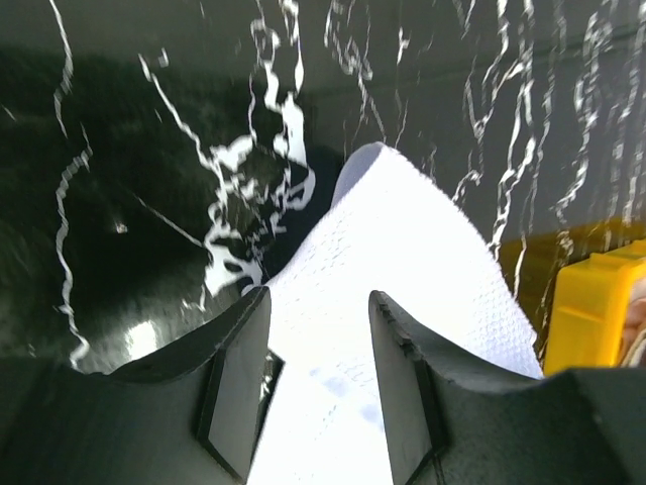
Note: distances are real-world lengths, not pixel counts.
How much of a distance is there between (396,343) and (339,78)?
142mm

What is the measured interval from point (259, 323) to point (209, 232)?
55 mm

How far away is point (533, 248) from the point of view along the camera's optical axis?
1.129 feet

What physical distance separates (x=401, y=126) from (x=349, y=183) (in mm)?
59

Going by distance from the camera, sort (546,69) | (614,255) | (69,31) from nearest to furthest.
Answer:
(69,31) < (546,69) < (614,255)

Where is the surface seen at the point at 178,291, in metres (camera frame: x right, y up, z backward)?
(-0.061, -0.019, -0.164)

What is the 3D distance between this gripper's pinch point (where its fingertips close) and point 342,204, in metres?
0.051

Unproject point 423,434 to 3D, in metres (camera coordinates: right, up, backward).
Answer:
(0.018, -0.035, -0.072)

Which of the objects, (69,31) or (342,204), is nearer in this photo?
(69,31)

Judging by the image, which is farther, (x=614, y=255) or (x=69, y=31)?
(x=614, y=255)

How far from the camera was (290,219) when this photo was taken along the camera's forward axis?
0.624ft

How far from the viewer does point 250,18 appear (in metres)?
0.160

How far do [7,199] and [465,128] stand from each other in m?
0.243

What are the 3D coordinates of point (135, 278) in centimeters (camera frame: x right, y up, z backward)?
(-7.4, -1.3, -15.3)

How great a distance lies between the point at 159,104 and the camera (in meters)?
0.147

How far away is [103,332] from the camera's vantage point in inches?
5.91

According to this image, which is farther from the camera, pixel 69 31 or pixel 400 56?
pixel 400 56

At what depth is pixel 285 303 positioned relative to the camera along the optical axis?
0.181 meters

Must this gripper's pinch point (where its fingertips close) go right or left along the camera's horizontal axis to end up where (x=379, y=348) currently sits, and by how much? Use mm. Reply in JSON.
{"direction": "right", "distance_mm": 20}

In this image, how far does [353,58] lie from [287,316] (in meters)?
0.131

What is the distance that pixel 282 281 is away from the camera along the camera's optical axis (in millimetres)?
177

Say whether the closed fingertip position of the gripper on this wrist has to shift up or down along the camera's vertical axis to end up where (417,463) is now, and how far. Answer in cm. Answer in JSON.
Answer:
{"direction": "down", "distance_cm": 2.3}

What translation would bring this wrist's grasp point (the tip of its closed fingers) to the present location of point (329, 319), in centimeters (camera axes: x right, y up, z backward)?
(0.4, -1.7, -4.8)

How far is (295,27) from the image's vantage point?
17.3cm

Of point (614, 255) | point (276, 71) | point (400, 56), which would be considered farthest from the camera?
point (614, 255)

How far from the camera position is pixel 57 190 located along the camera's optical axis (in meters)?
0.133
